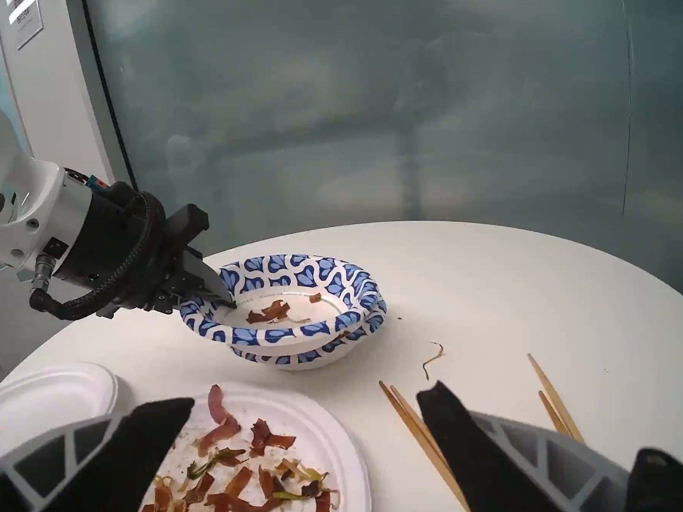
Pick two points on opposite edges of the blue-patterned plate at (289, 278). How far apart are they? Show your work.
Physical size: about 17.8 cm
Opposite edges: (182, 317), (381, 295)
Size in the image = sqrt((381 - 182)^2 + (317 - 295)^2) = 200 px
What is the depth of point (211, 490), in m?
0.270
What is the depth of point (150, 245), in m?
0.271
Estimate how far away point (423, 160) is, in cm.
79.7
